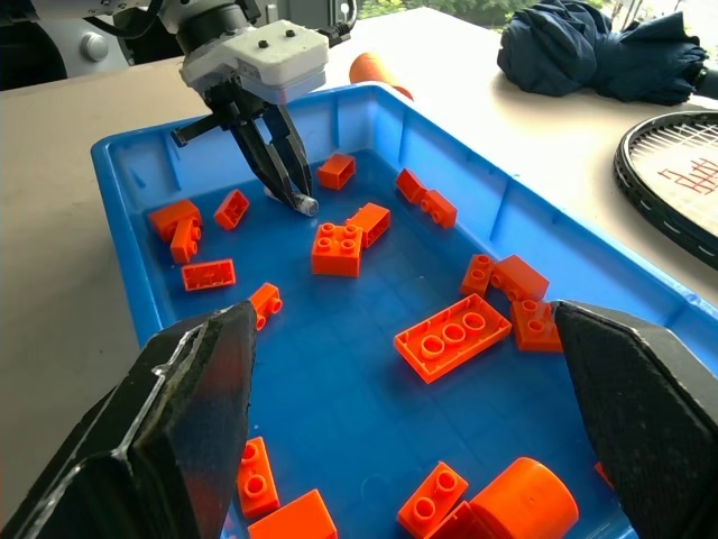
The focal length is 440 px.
**Question:** distance from camera to the spot at pixel 30,350?
**Answer:** About 25.8 centimeters from the camera.

**Question:** The spot at pixel 392,268 is how far from the camera?
**Answer:** 29.9 centimeters from the camera.

**Question:** At what distance from the camera does the spot at pixel 637,161 appear?
**Answer:** It's about 38.0 centimeters away.

**Question:** What distance separates the spot at pixel 60,233 from the camera?
**Answer:** I'd say 33.6 centimeters.

